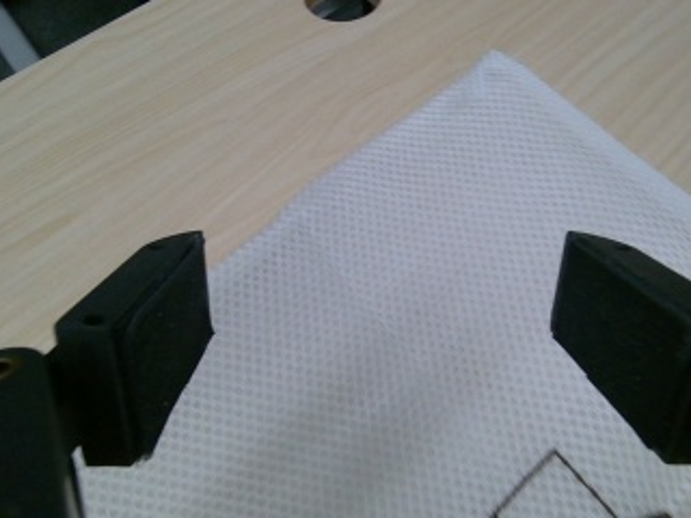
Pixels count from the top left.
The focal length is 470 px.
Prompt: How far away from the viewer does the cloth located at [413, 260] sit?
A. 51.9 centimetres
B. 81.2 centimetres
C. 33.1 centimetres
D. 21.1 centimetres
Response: D. 21.1 centimetres

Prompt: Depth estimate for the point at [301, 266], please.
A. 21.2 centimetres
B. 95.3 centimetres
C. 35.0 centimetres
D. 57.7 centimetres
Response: A. 21.2 centimetres

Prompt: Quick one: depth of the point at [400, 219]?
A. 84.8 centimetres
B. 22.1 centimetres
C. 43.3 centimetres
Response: B. 22.1 centimetres

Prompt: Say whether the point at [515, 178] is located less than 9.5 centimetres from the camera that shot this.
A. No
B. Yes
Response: A. No

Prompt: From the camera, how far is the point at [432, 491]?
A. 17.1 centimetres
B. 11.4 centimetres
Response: A. 17.1 centimetres

